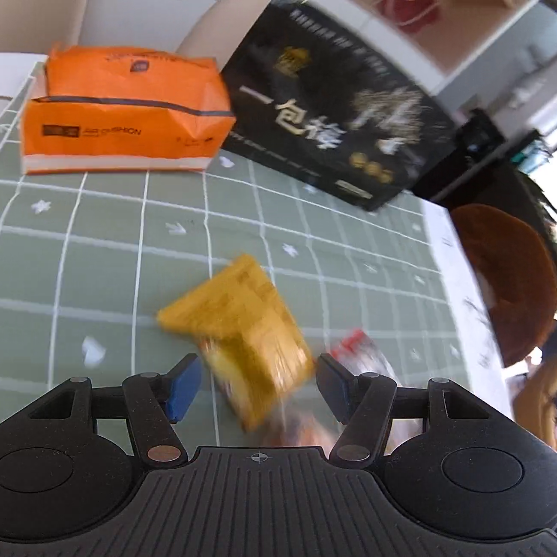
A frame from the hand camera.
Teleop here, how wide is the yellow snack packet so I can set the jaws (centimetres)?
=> 8.8
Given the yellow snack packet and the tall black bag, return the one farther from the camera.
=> tall black bag
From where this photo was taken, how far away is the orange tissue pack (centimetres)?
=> 17.8
